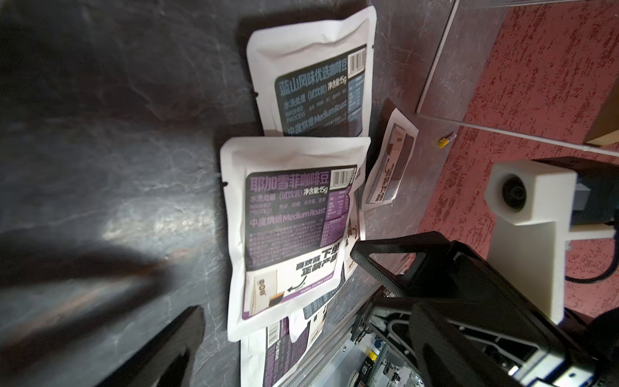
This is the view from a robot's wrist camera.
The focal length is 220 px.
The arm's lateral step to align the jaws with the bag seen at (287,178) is 0.01 m left.
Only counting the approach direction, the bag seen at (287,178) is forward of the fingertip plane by 0.05 m.
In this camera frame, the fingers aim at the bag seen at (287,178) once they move up.
